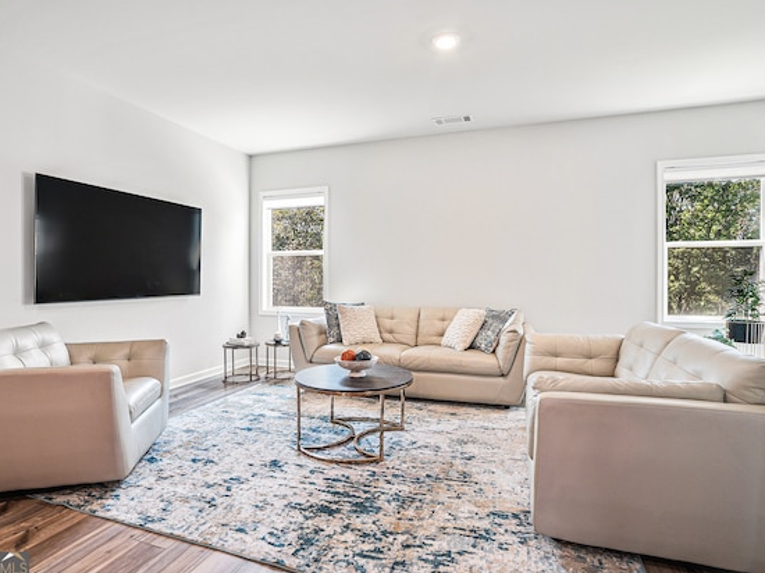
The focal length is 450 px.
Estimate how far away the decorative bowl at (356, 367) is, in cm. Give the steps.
Edges: (334, 360), (378, 360)
Real size ≈ 29.7 cm
Size in pixels = 378 − 334 = 44 px
Depth = focal length × real size ÷ size in pixels = 450 × 29.7 ÷ 44 = 303.8 cm
